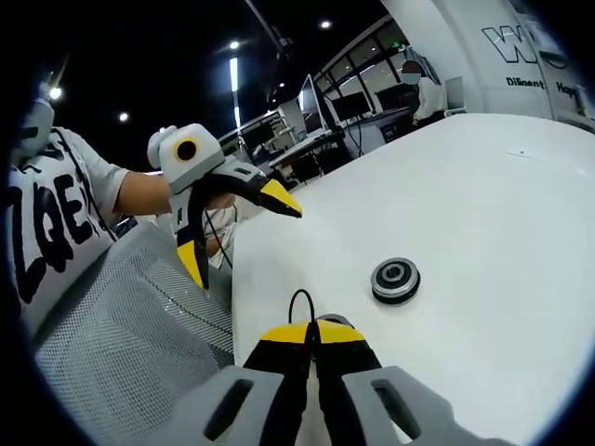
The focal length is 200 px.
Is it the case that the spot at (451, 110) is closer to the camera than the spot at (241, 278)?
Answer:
no
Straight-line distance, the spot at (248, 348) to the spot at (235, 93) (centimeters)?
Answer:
426.4
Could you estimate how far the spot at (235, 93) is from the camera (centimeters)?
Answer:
306.0
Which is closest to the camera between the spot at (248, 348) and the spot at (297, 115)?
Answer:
spot at (248, 348)
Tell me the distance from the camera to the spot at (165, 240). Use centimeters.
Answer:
26.5
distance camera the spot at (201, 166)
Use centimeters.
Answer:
19.5
